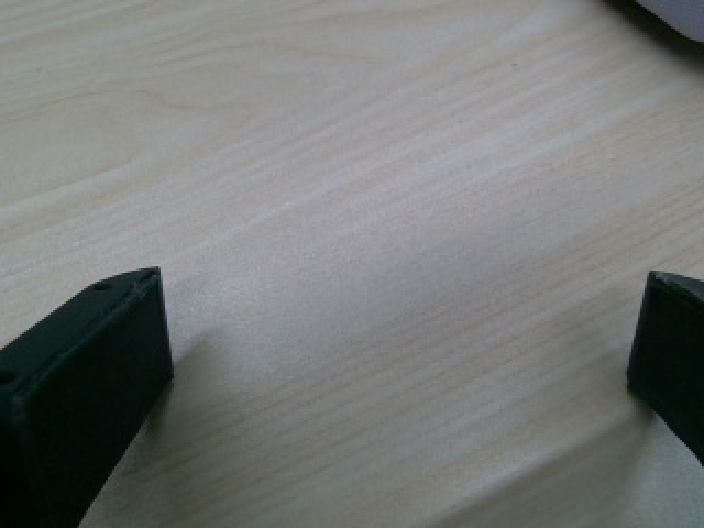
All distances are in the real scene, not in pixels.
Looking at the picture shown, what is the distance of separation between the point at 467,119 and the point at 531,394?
0.240ft

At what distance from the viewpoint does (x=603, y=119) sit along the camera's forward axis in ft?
0.421

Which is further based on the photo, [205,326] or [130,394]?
[205,326]

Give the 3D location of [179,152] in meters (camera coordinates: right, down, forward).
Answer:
(-0.045, -0.029, 0.125)

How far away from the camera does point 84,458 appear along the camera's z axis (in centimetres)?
6.5

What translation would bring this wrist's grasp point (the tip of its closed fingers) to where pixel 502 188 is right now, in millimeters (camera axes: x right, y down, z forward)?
(27, -27, 6)

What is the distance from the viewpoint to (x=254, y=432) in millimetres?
95

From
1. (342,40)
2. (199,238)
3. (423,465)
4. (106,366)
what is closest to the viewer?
(106,366)

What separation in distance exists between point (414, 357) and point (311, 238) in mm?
37

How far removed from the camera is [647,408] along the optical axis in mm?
95

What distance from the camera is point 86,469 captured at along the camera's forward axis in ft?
0.213

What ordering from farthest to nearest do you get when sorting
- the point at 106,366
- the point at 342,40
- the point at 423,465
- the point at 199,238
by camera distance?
the point at 342,40, the point at 199,238, the point at 423,465, the point at 106,366

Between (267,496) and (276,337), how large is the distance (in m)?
0.031

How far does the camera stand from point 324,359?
10.1 centimetres

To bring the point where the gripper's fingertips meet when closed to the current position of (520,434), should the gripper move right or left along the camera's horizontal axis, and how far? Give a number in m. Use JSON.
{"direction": "right", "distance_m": 0.023}

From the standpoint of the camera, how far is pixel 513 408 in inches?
3.77

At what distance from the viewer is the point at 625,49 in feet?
0.460

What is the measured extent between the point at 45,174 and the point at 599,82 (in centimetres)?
15.2

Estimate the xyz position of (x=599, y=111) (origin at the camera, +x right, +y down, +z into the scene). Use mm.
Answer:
(68, -42, 130)

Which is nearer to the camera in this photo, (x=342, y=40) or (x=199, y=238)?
(x=199, y=238)

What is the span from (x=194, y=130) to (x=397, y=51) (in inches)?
2.47

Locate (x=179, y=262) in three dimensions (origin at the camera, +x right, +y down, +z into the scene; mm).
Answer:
(-40, 0, 111)

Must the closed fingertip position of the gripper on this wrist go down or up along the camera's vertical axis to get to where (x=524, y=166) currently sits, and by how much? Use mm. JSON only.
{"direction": "up", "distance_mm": 33}

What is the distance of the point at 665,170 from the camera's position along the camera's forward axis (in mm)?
121

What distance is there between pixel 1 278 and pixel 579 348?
13.0cm

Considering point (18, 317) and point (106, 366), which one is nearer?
point (106, 366)

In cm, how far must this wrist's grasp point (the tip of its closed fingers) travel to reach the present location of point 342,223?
2.2
